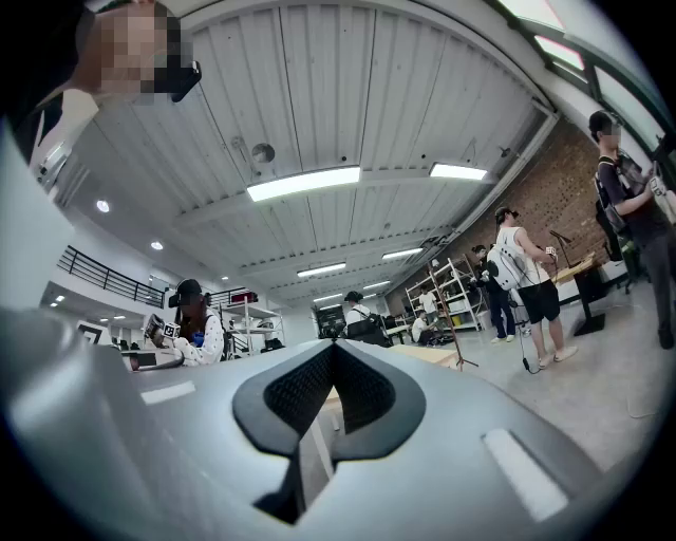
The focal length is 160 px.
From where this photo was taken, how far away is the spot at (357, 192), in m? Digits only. 1.93
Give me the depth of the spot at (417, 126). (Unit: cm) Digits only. 118
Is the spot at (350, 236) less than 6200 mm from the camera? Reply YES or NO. YES
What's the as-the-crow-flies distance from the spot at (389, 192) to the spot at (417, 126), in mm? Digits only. 932
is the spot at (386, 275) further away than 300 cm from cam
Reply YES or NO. YES
